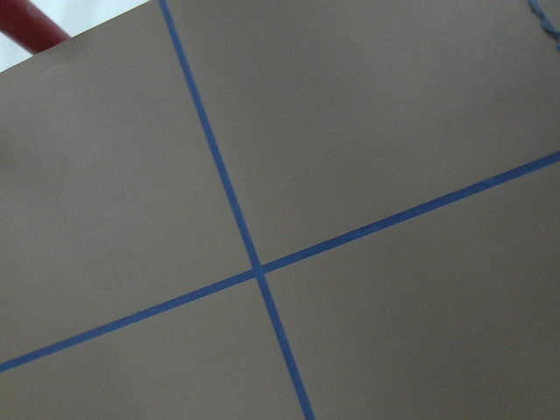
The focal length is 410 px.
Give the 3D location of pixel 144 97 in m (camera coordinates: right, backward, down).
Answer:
(-0.175, -0.527, -0.149)

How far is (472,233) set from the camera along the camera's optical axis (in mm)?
426

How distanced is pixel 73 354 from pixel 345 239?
0.34 meters

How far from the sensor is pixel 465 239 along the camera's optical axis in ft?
1.40

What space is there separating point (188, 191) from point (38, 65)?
299 mm

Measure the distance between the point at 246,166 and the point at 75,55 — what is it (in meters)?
0.30

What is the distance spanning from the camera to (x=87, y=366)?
0.47 m

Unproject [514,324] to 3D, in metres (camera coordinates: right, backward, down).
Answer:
(0.232, -0.404, 0.111)

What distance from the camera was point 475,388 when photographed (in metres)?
0.40

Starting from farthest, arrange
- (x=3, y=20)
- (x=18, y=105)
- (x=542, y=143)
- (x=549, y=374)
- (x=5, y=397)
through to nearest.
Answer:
(x=18, y=105), (x=3, y=20), (x=5, y=397), (x=542, y=143), (x=549, y=374)

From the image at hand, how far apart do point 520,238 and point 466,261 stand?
5.8 centimetres

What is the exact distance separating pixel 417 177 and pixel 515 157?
10.2 cm

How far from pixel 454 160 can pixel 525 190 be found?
77 millimetres

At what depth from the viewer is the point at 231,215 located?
0.48 metres

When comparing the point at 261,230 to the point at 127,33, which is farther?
the point at 127,33

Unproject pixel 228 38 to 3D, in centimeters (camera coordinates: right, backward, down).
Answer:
(-6.6, -52.1, -22.2)

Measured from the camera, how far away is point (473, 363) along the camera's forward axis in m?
0.40

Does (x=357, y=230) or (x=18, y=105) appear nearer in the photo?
(x=357, y=230)

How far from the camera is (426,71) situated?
466 millimetres

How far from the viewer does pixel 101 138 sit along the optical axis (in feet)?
1.73

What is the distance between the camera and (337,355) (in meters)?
0.43

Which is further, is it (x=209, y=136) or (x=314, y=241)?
(x=209, y=136)

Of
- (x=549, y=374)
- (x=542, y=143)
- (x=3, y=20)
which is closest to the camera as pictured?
(x=549, y=374)
